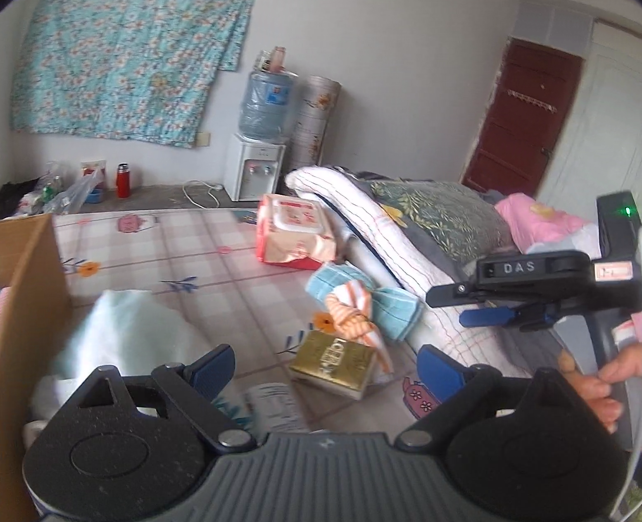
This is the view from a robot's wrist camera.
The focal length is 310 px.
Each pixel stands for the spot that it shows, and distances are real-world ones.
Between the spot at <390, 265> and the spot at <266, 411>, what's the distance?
32.5 cm.
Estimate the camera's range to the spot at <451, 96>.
211.2 cm.
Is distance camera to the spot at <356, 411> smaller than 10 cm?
No.
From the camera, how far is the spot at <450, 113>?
220.0 cm.
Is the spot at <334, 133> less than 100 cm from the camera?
No.
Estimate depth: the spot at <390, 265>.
47.8 cm.
